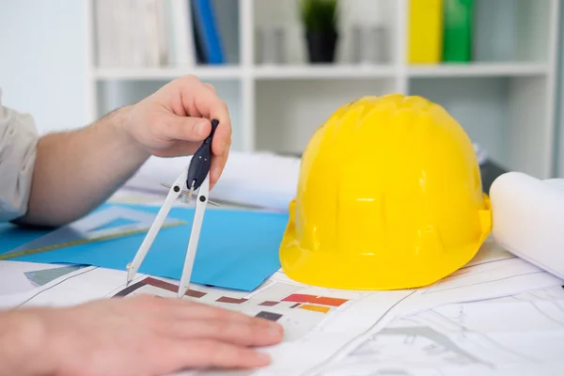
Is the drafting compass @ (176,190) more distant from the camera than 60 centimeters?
Yes.
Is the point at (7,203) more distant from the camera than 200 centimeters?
No.
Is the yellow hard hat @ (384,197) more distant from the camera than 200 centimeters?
No.
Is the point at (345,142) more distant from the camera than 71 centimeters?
Yes.
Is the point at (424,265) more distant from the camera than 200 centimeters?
No.
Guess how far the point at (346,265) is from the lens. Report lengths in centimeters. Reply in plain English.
The point at (346,265) is at a depth of 97.1 centimeters.
